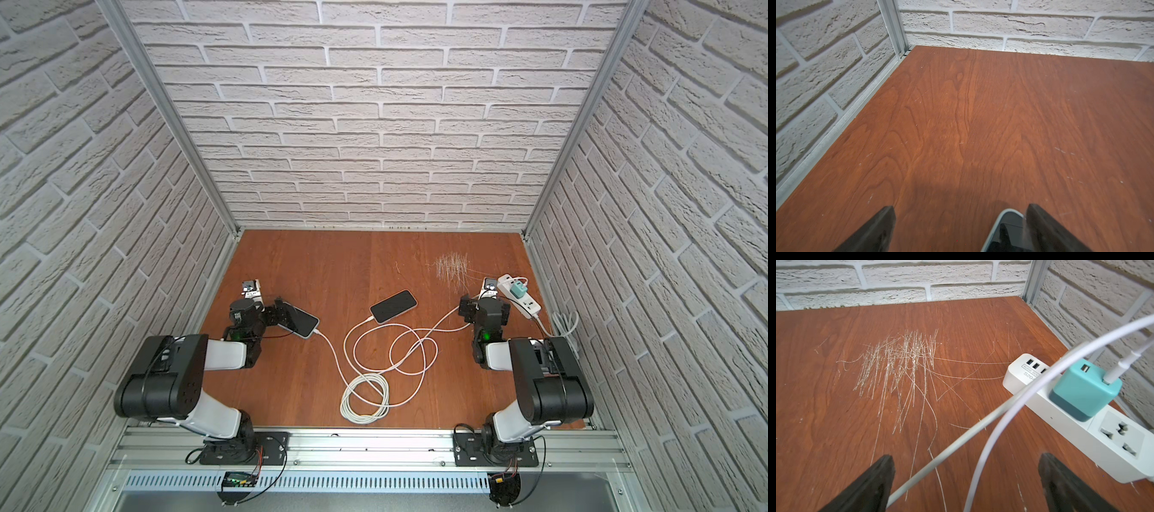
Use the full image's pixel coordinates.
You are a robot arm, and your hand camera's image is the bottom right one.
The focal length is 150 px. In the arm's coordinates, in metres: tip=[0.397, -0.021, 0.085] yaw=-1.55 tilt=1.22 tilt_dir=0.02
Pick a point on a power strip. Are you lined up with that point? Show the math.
Power strip: pixel (1112, 438)
Going straight down, the gripper lands at: (967, 488)
Offset right in the picture ~ 0.150 m
Offset up in the picture ~ 0.039 m
Picture right, in the arm's axes = (cos(yaw), sin(yaw)) = (cos(-1.55), sin(-1.55)) = (0.021, -1.000)
Picture up, in the arm's axes = (-sin(yaw), cos(yaw)) = (1.000, 0.021)
Move = offset right * picture right + offset up * picture up = 0.150 * (0.021, -1.000) + 0.039 * (1.000, 0.021) = (0.042, -0.149) m
Target = tip + move = (0.397, -0.021) + (0.042, -0.149) = (0.439, -0.170) m
Length of the move = sqrt(0.042**2 + (-0.149)**2) = 0.155 m
Lined up (within 0.02 m)? 0.155 >= 0.02, so no
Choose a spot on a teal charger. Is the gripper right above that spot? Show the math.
Teal charger: pixel (1081, 392)
Going straight down, the gripper lands at: (967, 488)
Offset right in the picture ~ 0.111 m
Offset up in the picture ~ 0.065 m
Picture right, in the arm's axes = (cos(yaw), sin(yaw)) = (cos(-1.55), sin(-1.55)) = (0.021, -1.000)
Picture up, in the arm's axes = (-sin(yaw), cos(yaw)) = (1.000, 0.021)
Move = offset right * picture right + offset up * picture up = 0.111 * (0.021, -1.000) + 0.065 * (1.000, 0.021) = (0.067, -0.110) m
Target = tip + move = (0.397, -0.021) + (0.067, -0.110) = (0.464, -0.131) m
Length of the move = sqrt(0.067**2 + (-0.110)**2) = 0.129 m
Lined up (within 0.02 m)? 0.129 >= 0.02, so no
